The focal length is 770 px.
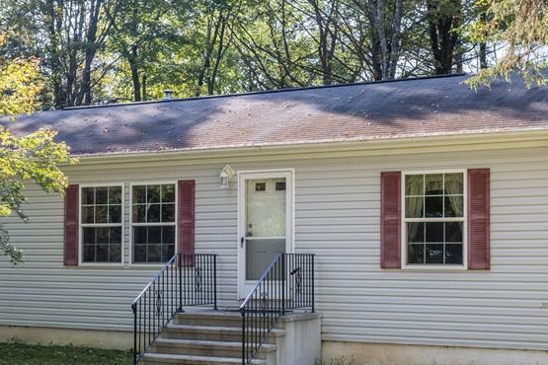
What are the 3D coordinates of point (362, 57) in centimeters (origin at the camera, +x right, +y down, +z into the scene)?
(273, -381, 2399)

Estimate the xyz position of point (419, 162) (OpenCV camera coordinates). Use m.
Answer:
(1.95, -0.26, 10.37)

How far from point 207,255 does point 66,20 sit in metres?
14.9

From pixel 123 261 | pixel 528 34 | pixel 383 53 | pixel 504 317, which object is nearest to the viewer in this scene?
pixel 528 34

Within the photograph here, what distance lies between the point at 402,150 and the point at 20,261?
235 inches

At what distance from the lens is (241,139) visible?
1147 centimetres

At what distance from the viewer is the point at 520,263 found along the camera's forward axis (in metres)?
9.75

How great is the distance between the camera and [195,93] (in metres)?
27.1

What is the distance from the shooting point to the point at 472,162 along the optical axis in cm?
1007

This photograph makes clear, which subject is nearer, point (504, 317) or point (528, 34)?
point (528, 34)

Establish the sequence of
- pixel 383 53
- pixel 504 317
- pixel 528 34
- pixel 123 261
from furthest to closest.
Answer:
pixel 383 53
pixel 123 261
pixel 504 317
pixel 528 34

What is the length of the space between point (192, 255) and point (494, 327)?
4.48 m

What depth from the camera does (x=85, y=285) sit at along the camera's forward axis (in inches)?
487

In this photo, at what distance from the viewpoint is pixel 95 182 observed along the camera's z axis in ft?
40.8

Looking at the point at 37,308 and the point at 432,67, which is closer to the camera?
the point at 37,308

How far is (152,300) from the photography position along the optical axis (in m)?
11.5

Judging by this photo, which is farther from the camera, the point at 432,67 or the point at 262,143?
the point at 432,67

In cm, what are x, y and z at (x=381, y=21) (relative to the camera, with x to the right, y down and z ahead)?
(290, -433, 2114)

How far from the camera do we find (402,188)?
10408mm

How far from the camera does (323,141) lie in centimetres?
1059

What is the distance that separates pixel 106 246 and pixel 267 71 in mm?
15362

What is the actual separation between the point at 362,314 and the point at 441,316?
3.56 feet

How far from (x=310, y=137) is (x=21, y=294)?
5.76m
